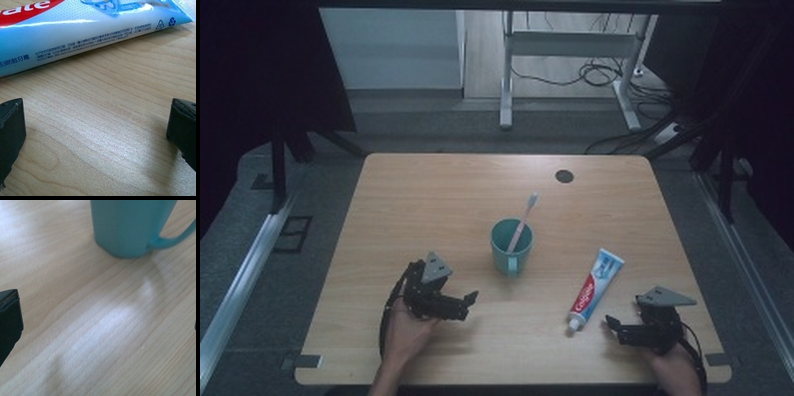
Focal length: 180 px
[INFO] the toothpaste tube at (x=42, y=34) camera depth: 10.2 cm
[INFO] distance from the surface at (x=140, y=163) to the toothpaste tube at (x=42, y=34): 9.1 cm
[INFO] closer one (the surface at (x=0, y=57), the surface at (x=122, y=88)): the surface at (x=0, y=57)
[INFO] straight-line distance the surface at (x=77, y=12) to the surface at (x=122, y=88): 5.6 cm
[INFO] depth reading for the surface at (x=58, y=120): 10.6 cm
[INFO] distance camera to the surface at (x=140, y=163): 9.9 cm
[INFO] the surface at (x=77, y=12) z distance from camera: 11.1 cm
